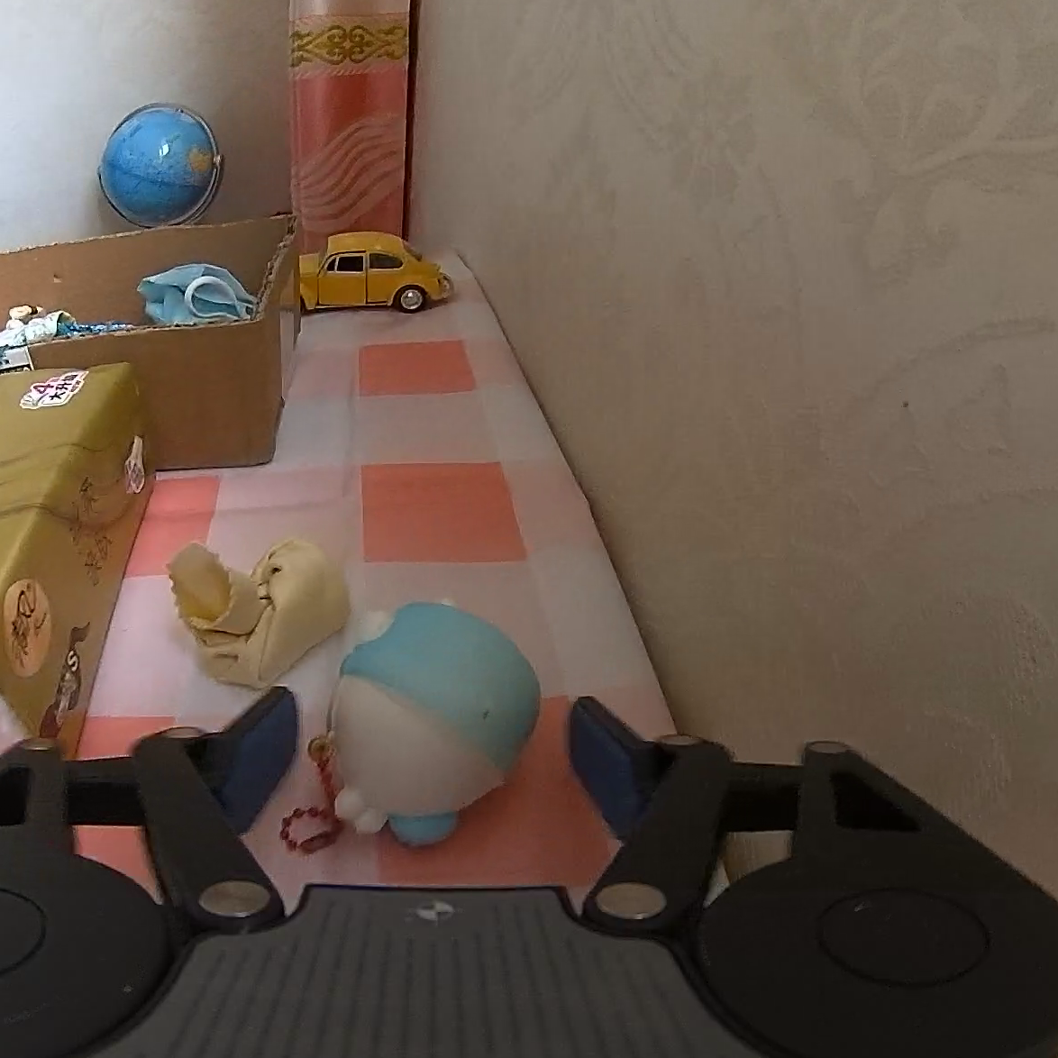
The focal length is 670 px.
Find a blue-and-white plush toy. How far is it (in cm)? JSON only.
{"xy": [435, 702], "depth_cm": 13.3}
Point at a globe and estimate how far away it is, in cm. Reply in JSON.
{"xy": [159, 173], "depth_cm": 85.6}
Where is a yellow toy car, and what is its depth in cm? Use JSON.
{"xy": [365, 267], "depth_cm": 37.0}
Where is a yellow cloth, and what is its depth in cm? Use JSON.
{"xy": [255, 624], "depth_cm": 17.1}
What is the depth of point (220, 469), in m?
0.259
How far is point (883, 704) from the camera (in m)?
0.107
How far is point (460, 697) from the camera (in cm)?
13.4
